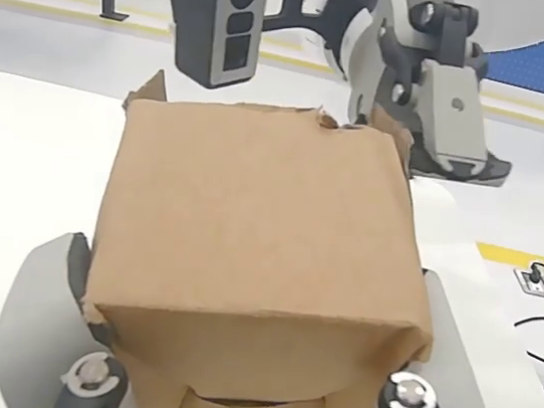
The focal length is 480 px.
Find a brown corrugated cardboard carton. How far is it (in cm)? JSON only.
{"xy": [258, 288], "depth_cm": 9.6}
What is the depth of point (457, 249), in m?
0.498
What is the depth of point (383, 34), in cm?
21.7
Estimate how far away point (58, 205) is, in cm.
40.4
